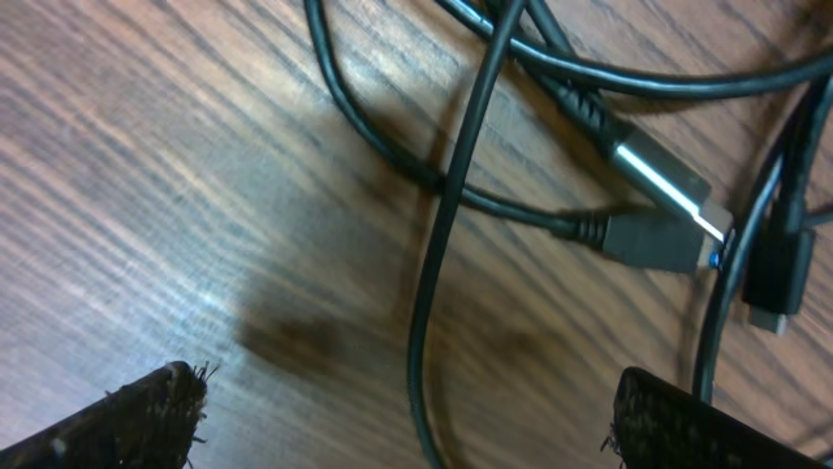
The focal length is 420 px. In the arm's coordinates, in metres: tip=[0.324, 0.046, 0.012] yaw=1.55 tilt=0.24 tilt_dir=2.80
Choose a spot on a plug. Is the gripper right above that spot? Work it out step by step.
Plug: at (782, 249)
Spot straight below the gripper: (407, 349)
Gap right in the picture ~ 0.093 m
Gap up in the picture ~ 0.029 m
Picture right, in the arm's axes = (cos(yaw), sin(yaw)) = (cos(1.55), sin(1.55)) = (0.021, 1.000)
Picture up, in the arm's axes = (-sin(yaw), cos(yaw)) = (-1.000, 0.021)
Move = gap right * picture right + gap up * picture up = 0.093 * (0.021, 1.000) + 0.029 * (-1.000, 0.021) = (-0.027, 0.094) m
Target = tip + move = (0.324, 0.046) + (-0.027, 0.094) = (0.297, 0.140) m
Distance to move = sqrt((-0.027)**2 + 0.094**2) = 0.098 m
Lined up (within 0.02 m)? 0.098 >= 0.02, so no
